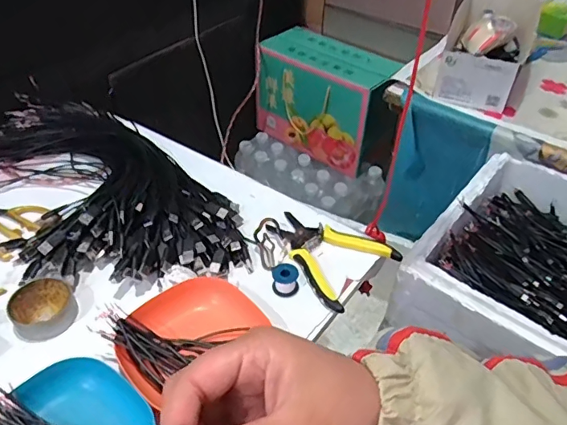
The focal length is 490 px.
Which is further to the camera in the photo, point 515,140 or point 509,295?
point 515,140

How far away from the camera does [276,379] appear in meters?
0.245

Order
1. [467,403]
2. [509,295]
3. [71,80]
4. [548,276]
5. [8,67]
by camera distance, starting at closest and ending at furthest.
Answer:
[467,403] < [509,295] < [548,276] < [8,67] < [71,80]

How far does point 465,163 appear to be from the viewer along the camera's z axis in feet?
2.848

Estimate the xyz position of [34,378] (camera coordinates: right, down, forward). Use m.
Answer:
(-0.228, 0.153, 0.449)

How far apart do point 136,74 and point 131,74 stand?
1.2cm

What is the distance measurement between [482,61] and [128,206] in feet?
1.893

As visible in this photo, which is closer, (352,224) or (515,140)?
(515,140)

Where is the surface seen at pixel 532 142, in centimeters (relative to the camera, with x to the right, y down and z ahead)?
(38.6, -10.9, 76.2)

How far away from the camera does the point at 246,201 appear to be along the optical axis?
682 mm

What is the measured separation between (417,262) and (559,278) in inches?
8.35

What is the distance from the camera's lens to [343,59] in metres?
1.098

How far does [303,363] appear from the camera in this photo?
0.823ft

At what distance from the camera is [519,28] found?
0.902 m

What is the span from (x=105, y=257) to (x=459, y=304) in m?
0.428

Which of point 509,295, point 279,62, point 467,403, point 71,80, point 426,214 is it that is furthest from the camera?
point 279,62

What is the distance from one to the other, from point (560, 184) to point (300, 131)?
596mm

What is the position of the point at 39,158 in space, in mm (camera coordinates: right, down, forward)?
(-361, -80, 727)

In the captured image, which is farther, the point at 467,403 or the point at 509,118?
the point at 509,118

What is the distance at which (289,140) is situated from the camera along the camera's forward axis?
1242 millimetres

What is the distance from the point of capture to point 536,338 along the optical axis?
54.8 centimetres

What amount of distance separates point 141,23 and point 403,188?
22.80 inches

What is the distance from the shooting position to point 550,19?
102.3 centimetres
